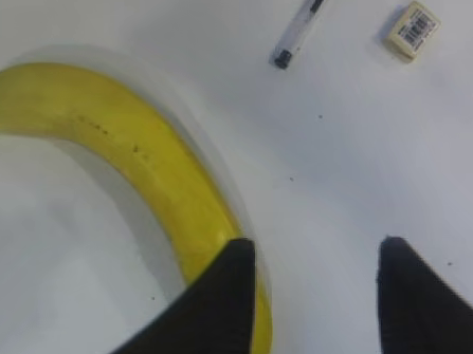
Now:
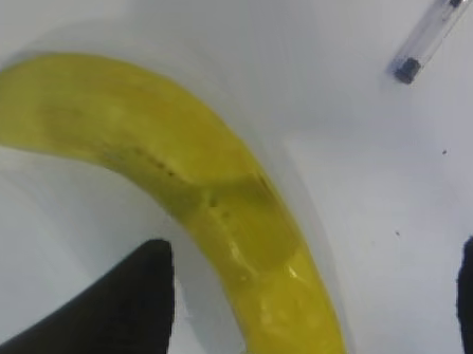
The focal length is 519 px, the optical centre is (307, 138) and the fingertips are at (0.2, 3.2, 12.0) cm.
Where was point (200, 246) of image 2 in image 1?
[131, 183]
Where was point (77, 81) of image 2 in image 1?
[40, 80]
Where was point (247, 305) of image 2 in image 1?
[169, 220]
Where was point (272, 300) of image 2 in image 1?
[185, 212]
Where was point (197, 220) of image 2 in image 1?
[127, 163]
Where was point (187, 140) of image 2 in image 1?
[115, 109]
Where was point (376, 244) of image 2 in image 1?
[272, 186]
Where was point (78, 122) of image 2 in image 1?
[42, 105]
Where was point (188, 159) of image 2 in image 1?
[118, 122]
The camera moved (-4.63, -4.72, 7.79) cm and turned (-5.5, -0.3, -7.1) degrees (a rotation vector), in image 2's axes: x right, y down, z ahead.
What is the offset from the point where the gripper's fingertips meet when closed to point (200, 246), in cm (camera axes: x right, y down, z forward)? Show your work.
In image 1: (131, 183)
Lens distortion: small
With the camera's turn undone = (131, 183) rotated by (5.5, 0.3, 7.1) degrees = (133, 111)
Disparity in y = 111 − 246 = -135 px
Pixels from centre = 111 − 138 = -27 px
Depth = (focal length × move down − pixels from centre × move ahead) ÷ disparity = (519 × (-4.72) − (-27) × 7.79) ÷ (-135) = (-2449.68 − (-210.33)) ÷ (-135) = -2239.35 ÷ (-135) = 16.6 cm
Right of the camera = (x − centre x) × depth ÷ focal length = (200 − 307) × 16.6 ÷ 519 = -3.4 cm
Down from the camera = (y − centre y) × depth ÷ focal length = (246 − 138) × 16.6 ÷ 519 = 3.5 cm
From the fingertips = (right, down, depth) − fingertips = (-3.4, 3.5, 16.6) − (0.2, 3.2, 12.0) = (-3.6, 0.3, 4.6) cm
Would closing now pinch that exact spot? no
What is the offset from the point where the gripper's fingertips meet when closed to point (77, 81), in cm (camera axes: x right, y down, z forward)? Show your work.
In image 1: (40, 80)
Lens distortion: small
With the camera's turn undone = (40, 80) rotated by (5.5, 0.3, 7.1) degrees = (51, -4)
Disparity in y = -4 − 81 = -85 px
Pixels from centre = -4 − 138 = -142 px
Depth = (focal length × move down − pixels from centre × move ahead) ÷ disparity = (519 × (-4.72) − (-142) × 7.79) ÷ (-85) = (-2449.68 − (-1106.18)) ÷ (-85) = -1343.5 ÷ (-85) = 15.8 cm
Right of the camera = (x − centre x) × depth ÷ focal length = (77 − 307) × 15.8 ÷ 519 = -7.0 cm
Down from the camera = (y − centre y) × depth ÷ focal length = (81 − 138) × 15.8 ÷ 519 = -1.7 cm
From the fingertips = (right, down, depth) − fingertips = (-7.0, -1.7, 15.8) − (0.2, 3.2, 12.0) = (-7.2, -4.9, 3.8) cm
Would closing now pinch that exact spot? no
